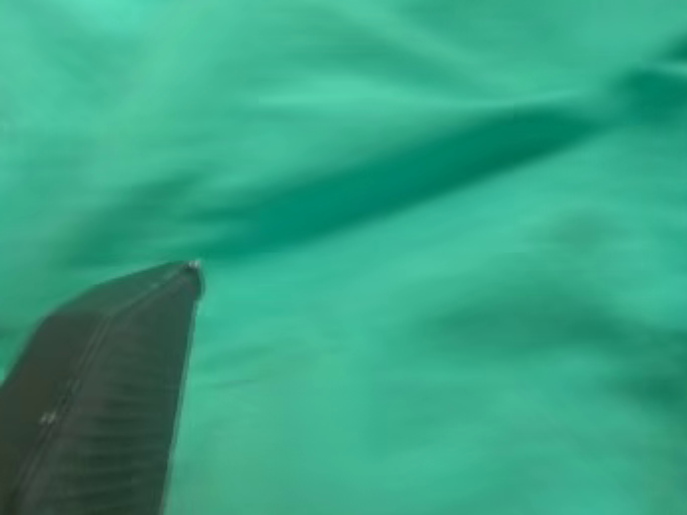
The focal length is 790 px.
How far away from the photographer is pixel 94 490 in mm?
69

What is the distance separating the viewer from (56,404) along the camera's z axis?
65 mm

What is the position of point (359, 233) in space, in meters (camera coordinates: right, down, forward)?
(0.003, -0.005, 0.166)

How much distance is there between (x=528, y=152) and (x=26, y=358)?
129 mm

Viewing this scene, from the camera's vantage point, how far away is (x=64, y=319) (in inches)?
3.05

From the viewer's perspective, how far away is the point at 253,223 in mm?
163

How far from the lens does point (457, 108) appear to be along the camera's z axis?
174 millimetres

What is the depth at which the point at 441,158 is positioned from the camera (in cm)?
17.0

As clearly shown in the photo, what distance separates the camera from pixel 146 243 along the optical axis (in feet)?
0.518

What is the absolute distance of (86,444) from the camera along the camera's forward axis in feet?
0.222

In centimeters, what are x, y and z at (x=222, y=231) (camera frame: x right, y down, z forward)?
(-2.5, -0.5, 16.1)

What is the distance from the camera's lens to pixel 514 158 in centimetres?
17.3

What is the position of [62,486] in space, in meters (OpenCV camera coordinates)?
(-0.022, 0.018, 0.063)
